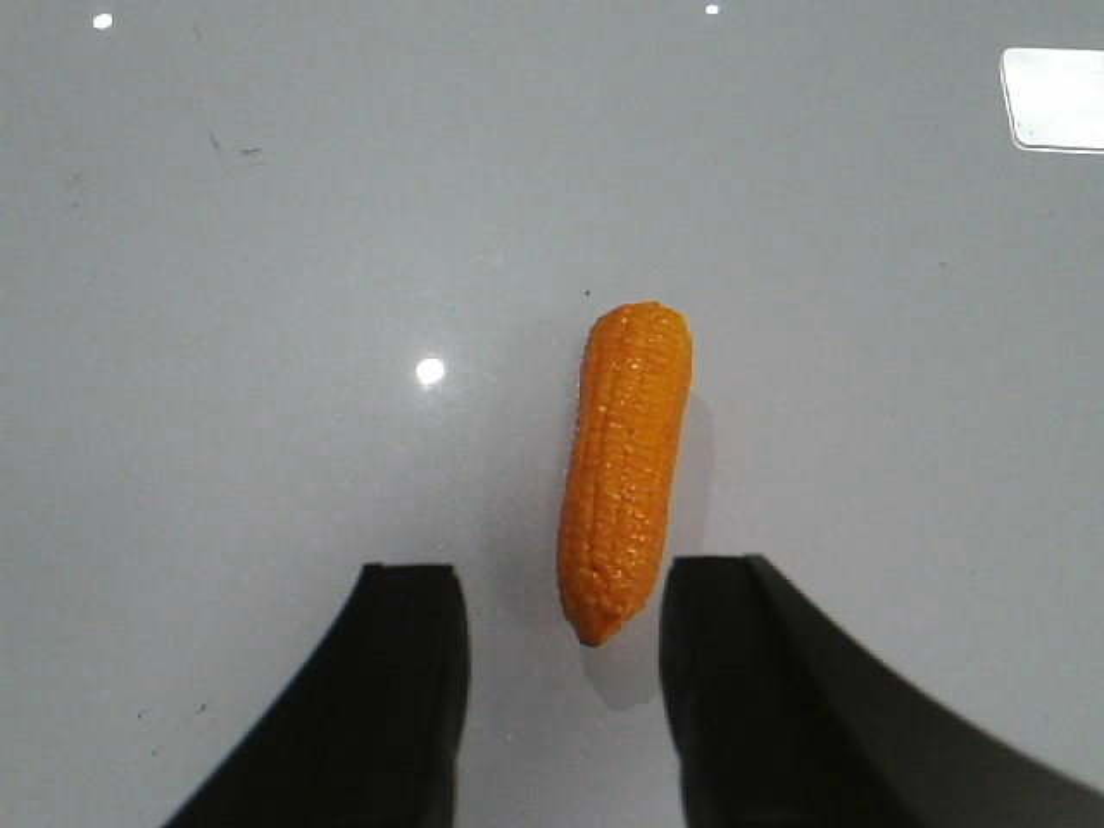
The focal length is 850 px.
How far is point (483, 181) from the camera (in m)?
0.434
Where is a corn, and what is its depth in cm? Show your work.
Position in the image: (633, 378)
Opposite edges: (591, 646), (647, 302)
Apparent size = sqrt((647 - 591)^2 + (646 - 302)^2) = 349 px
Physical size: about 13.5 cm
Depth = focal length * physical size / apparent size = 850 * 13.5 / 349 = 32.9 cm
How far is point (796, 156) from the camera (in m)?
0.431
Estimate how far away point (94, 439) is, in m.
0.373
